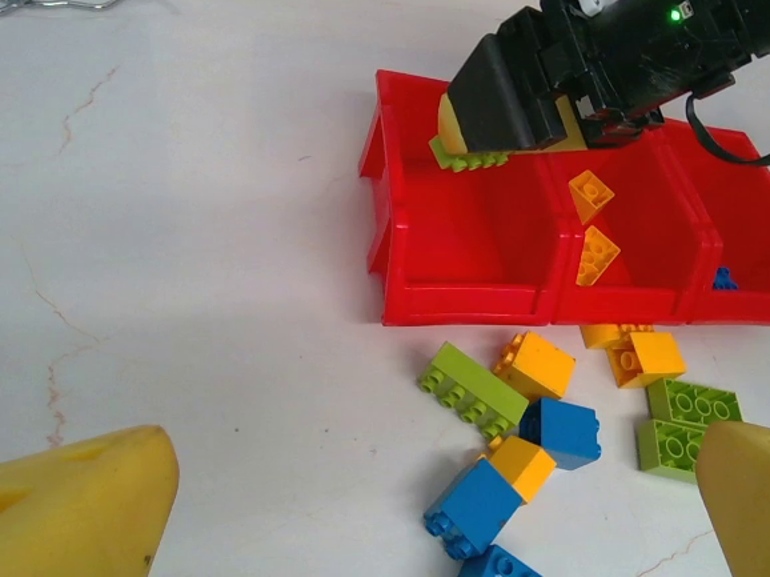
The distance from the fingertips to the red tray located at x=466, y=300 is 24.3 centimeters.
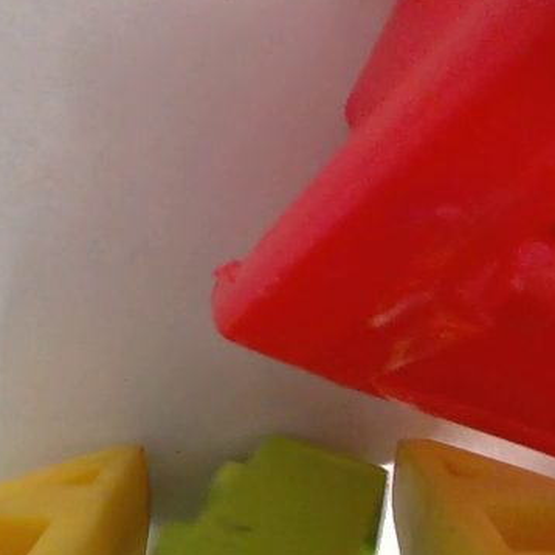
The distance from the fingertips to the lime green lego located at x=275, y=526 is 1.9 centimeters.
